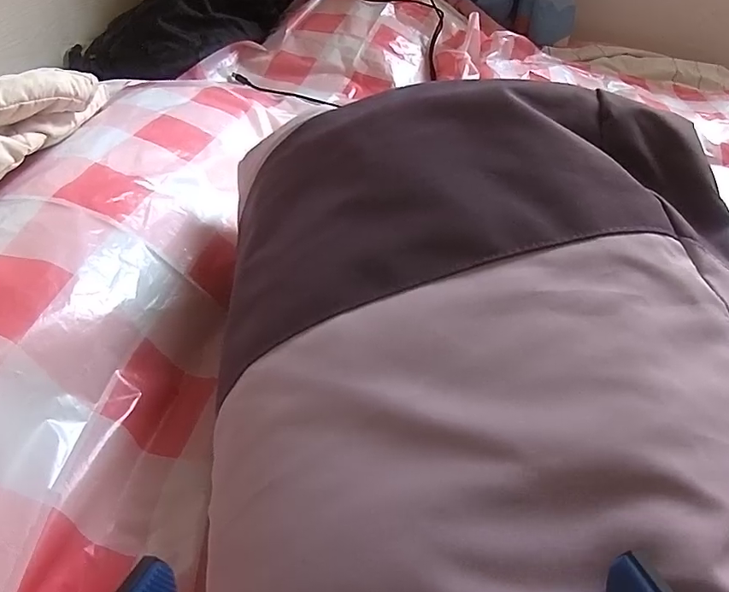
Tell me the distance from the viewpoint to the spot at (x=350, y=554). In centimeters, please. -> I'd estimate 11.9 centimeters.
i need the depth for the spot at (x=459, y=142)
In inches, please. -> 8.1 inches, roughly.
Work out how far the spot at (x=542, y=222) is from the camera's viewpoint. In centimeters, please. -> Depth: 17.2 centimeters.
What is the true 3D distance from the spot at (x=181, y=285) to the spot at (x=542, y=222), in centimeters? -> Roughly 22.5 centimeters.
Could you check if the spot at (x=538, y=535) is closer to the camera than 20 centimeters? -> yes
